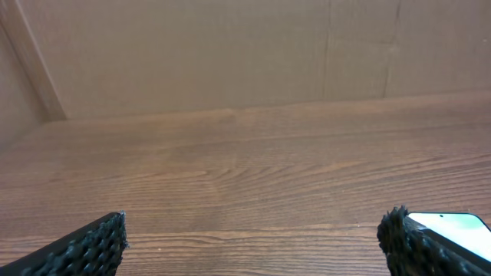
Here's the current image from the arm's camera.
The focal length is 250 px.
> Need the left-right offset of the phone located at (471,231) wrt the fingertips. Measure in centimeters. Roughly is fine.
24 cm right
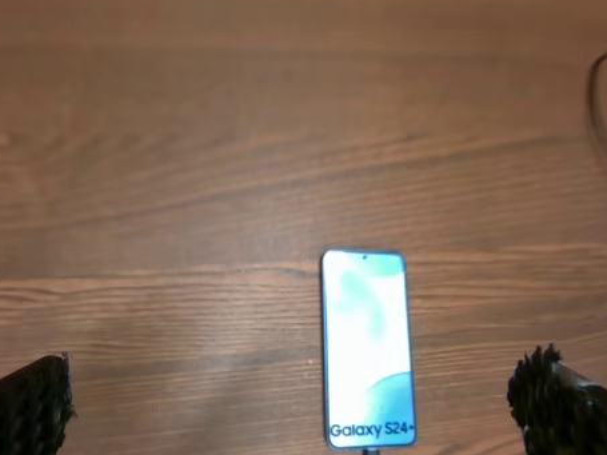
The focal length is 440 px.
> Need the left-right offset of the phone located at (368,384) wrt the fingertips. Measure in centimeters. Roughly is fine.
7 cm right
